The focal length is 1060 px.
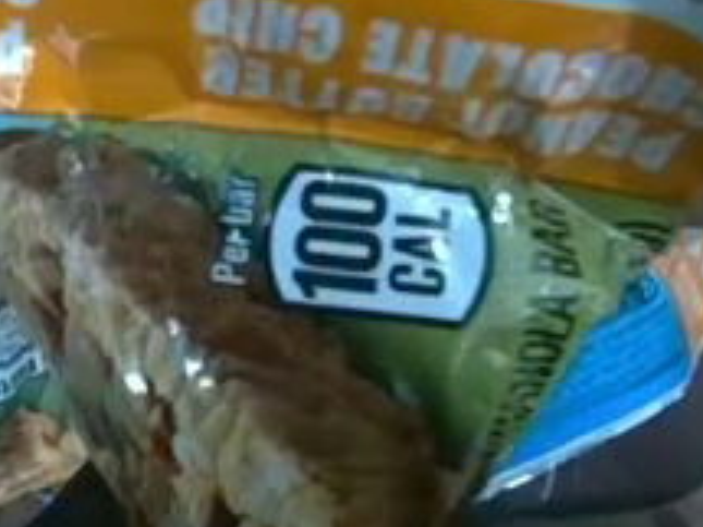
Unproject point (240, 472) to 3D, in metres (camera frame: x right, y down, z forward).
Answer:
(-0.008, 0.014, 0.071)

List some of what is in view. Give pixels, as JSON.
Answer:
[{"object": "granola bar", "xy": [312, 332]}]

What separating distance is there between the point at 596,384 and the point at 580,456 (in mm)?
44

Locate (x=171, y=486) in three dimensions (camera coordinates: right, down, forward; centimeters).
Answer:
(-1.3, 1.6, 7.6)

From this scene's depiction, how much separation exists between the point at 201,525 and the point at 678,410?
0.516ft

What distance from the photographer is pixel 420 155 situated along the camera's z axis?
7.9 cm

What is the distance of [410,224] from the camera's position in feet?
0.259

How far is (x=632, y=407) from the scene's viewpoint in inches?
7.08

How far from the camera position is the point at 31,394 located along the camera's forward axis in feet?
0.579

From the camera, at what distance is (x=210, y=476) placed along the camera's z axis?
0.072 meters

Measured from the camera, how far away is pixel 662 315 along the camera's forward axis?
17.4 cm

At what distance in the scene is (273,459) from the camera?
2.77 inches

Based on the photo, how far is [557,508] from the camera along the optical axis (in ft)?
0.722
